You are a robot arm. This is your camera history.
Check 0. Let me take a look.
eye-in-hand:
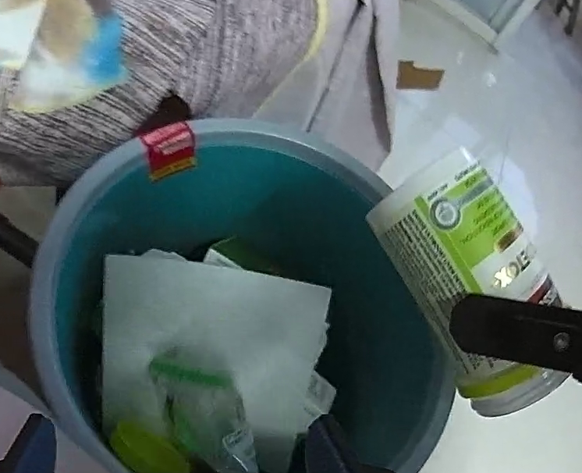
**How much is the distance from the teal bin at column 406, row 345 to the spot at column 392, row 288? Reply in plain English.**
Close to 39mm.

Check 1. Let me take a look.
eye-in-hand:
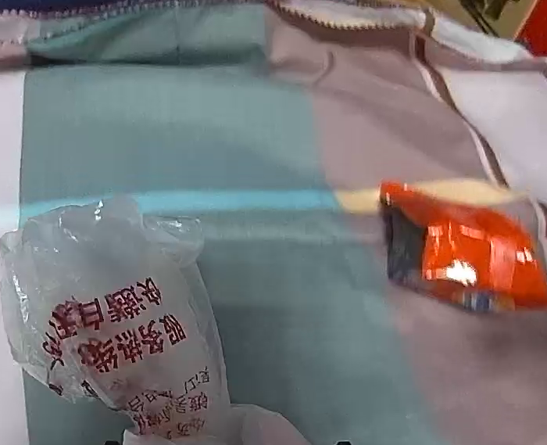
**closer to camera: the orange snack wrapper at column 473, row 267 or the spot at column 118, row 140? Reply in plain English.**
It's the orange snack wrapper at column 473, row 267.

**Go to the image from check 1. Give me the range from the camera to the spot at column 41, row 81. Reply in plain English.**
Somewhere near 246mm.

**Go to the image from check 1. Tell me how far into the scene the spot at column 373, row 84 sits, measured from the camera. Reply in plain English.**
328mm or so.

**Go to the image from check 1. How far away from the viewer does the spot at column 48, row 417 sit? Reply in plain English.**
137mm, roughly.

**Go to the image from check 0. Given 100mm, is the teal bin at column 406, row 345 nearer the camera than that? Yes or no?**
No

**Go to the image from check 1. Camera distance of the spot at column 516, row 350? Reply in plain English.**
Looks like 224mm.

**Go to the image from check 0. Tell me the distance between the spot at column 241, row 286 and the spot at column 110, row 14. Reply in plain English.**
Around 168mm, point to point.

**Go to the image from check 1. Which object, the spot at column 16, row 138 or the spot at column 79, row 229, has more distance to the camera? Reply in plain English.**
The spot at column 16, row 138, by depth.

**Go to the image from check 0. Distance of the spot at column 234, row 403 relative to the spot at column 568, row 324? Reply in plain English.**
Best guess: 210mm.

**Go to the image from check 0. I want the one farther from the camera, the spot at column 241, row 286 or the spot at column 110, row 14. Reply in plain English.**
The spot at column 241, row 286 is farther.

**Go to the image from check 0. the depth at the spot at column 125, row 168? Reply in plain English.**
251mm.

